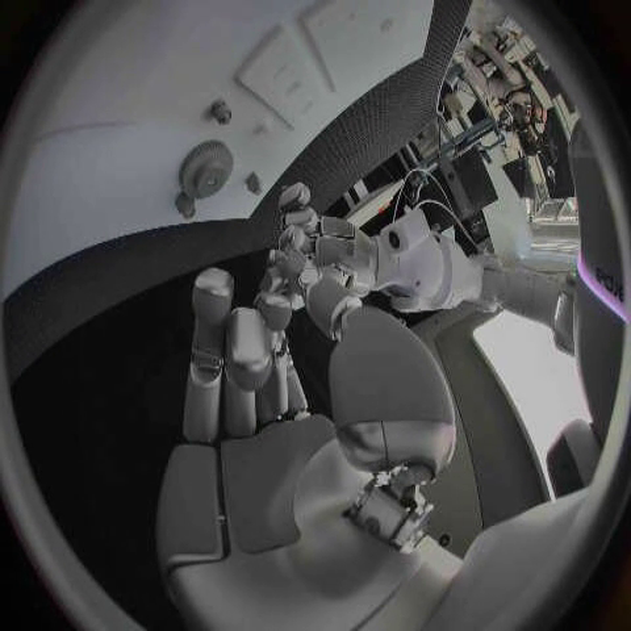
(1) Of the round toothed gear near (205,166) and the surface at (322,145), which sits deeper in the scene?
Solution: the surface at (322,145)
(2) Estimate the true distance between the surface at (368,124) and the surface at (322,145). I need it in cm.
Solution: approx. 11.0 centimetres
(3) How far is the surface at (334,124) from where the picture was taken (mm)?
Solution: approx. 220 millimetres
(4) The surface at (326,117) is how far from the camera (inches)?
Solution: approx. 7.6 inches
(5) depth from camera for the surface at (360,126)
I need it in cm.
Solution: approx. 25.8 centimetres
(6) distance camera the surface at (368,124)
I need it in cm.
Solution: approx. 26.0 centimetres
